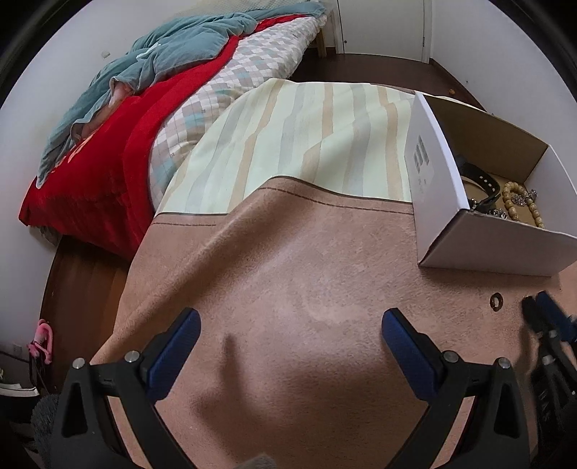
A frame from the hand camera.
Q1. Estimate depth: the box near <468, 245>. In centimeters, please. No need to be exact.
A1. 10

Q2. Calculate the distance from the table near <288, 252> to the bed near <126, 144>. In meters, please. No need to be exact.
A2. 0.27

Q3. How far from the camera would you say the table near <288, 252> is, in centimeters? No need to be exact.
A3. 16

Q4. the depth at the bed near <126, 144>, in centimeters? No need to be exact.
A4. 22

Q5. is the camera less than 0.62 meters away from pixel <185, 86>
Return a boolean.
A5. True

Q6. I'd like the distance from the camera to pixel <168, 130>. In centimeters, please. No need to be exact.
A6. 23

